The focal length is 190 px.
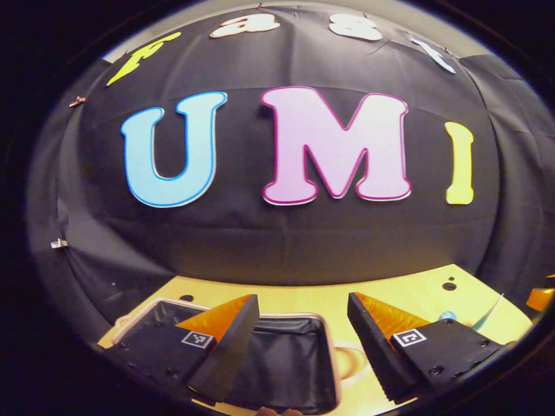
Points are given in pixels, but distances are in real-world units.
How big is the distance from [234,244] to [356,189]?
34.1 cm

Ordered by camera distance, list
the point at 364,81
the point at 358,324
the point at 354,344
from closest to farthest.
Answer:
the point at 358,324 → the point at 354,344 → the point at 364,81

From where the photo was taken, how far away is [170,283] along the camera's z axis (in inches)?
22.52

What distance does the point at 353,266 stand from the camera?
0.475m

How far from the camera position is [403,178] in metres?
0.382

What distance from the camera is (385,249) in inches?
17.64

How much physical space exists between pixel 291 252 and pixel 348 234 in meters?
0.155

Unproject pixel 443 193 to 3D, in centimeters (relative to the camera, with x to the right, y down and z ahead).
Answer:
(47.4, -5.2, 38.3)

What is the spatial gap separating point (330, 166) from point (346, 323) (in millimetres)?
433

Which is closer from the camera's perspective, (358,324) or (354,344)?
(358,324)

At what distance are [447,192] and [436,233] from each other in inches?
5.98

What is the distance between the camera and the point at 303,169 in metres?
0.392

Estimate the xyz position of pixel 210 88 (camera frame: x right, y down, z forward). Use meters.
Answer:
(-0.186, -0.343, 0.360)

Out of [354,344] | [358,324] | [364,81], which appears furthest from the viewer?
[364,81]

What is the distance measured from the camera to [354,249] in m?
0.453

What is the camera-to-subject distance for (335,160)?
15.01 inches

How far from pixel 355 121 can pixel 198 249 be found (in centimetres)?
56.2

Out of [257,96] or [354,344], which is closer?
[354,344]

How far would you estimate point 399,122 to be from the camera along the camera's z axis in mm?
343

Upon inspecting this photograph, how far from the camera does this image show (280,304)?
46.9 centimetres

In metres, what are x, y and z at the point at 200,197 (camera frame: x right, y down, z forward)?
(-0.188, -0.030, 0.427)

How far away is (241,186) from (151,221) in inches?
13.01
